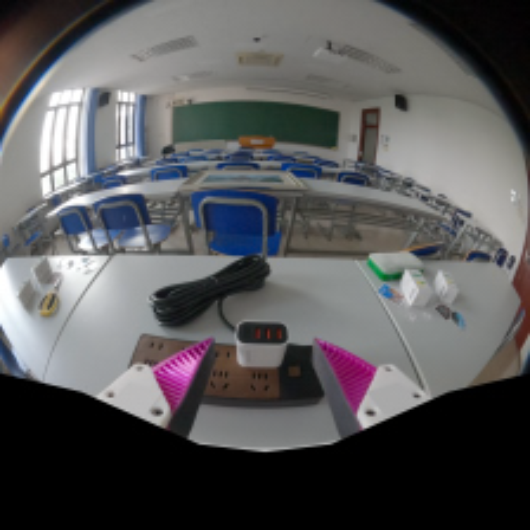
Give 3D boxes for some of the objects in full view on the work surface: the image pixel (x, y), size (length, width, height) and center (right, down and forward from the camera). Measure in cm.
coiled black cable: [176, 304], [19.3, 7.1, 4.9], [-8.0, 4.5, 31.1] cm

